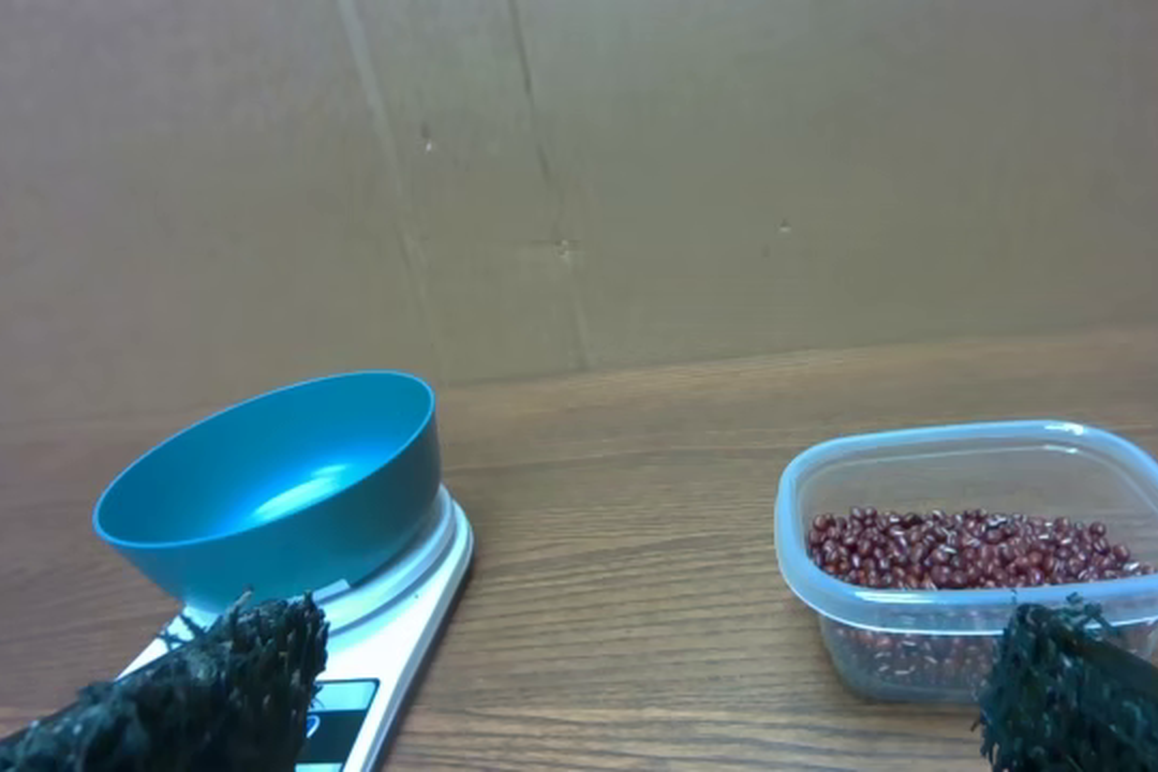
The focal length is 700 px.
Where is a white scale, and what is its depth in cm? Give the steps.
Position in the image: (387, 612)
Opposite edges: (320, 606), (426, 654)
Size in the image = √((426 - 320)² + (654 - 606)²) = 116 px
Physical size ≈ 5.8 cm
Distance from the camera = focal length × physical size / size in the image = 700 × 5.8 / 116 = 35.0 cm
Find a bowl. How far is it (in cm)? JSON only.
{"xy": [1049, 470], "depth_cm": 32.6}
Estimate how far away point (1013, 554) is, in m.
0.292
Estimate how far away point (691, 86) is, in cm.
54.5
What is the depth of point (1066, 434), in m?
0.319
